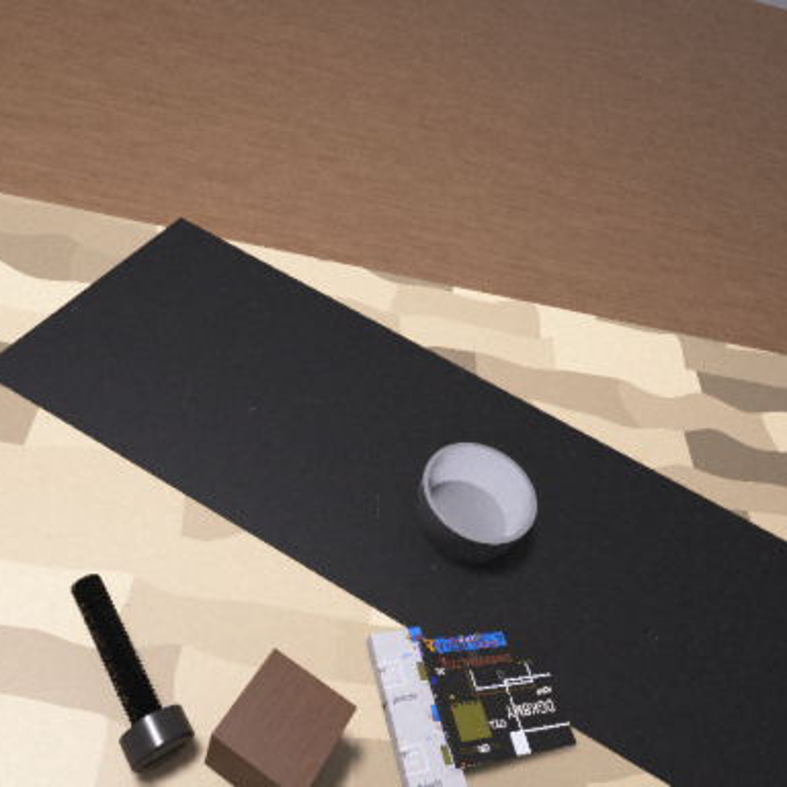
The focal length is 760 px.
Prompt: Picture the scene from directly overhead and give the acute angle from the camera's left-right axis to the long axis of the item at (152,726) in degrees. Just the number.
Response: 55

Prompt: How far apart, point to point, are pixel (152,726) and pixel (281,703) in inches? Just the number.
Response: 3

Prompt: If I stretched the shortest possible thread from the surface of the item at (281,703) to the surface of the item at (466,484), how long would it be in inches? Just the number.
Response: 6

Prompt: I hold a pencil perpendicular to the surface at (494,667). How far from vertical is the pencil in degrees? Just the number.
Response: 9

